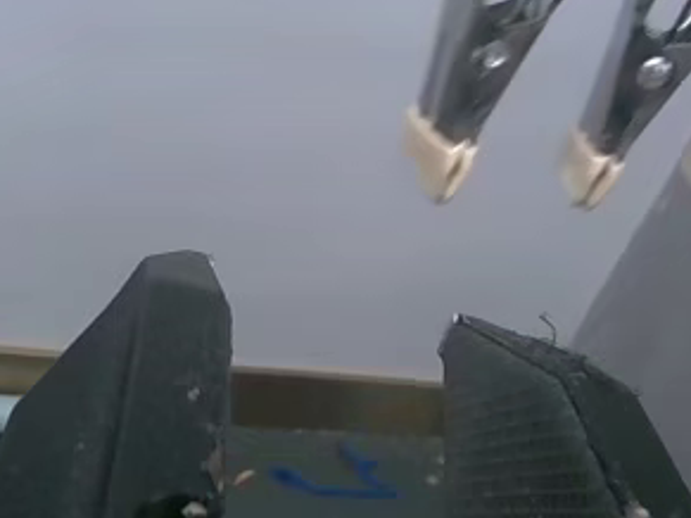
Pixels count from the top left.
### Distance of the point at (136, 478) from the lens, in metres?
About 0.063 m from the camera.

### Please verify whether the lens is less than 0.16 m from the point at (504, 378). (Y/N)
Y

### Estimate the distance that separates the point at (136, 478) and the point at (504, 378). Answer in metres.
Roughly 0.040 m.

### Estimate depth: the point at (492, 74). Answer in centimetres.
Roughly 22.4 cm.

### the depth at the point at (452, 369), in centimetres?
That's 10.2 cm.

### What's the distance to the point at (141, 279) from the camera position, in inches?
It's roughly 3.3 in from the lens.

